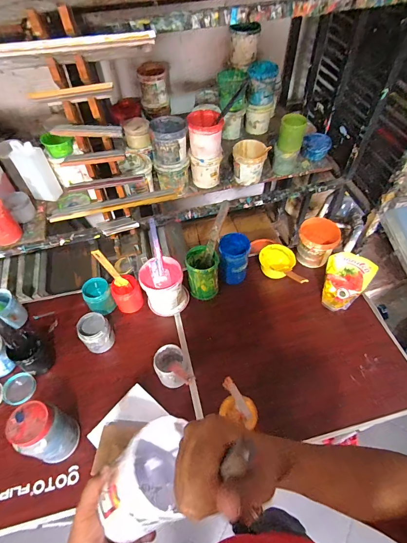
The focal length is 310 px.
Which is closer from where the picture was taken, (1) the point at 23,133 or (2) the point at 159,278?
(2) the point at 159,278

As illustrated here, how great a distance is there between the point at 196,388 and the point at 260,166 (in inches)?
31.19

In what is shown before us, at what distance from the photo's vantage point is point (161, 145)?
3.268ft

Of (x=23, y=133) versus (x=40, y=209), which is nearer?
(x=40, y=209)

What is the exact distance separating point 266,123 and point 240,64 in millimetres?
249

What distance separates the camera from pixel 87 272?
1578 mm

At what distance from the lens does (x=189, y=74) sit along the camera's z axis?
139.5 centimetres

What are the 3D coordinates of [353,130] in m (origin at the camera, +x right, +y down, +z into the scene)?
(0.557, -0.523, 1.146)

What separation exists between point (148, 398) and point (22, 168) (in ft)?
2.847

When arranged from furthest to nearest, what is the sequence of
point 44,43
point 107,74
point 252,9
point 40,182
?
point 107,74 → point 40,182 → point 252,9 → point 44,43

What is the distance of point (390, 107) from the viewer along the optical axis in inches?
37.63

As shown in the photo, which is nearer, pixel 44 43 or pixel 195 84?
pixel 44 43

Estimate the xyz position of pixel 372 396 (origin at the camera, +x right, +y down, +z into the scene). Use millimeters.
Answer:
(443, 328, 811)

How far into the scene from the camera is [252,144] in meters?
1.154

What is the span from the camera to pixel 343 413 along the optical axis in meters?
0.818

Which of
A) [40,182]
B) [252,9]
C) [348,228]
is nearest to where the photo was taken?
[252,9]

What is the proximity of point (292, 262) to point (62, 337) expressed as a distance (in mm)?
753

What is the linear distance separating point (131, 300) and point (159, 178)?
1.494 feet

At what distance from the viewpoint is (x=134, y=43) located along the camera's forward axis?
585 mm

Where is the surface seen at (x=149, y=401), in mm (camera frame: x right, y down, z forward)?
(-138, 334, 794)

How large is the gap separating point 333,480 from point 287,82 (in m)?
1.613

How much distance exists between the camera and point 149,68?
1.223 m

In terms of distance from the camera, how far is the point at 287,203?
1764mm
